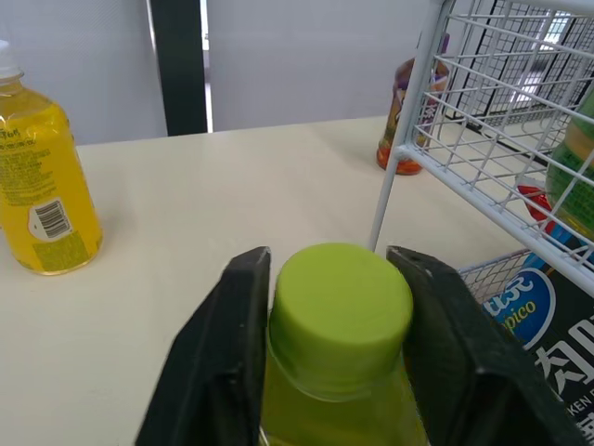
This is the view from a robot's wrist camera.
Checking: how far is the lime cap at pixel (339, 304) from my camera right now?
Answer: 7.6cm
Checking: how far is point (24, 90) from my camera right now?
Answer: 22.3cm
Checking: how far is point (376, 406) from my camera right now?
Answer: 8.3cm
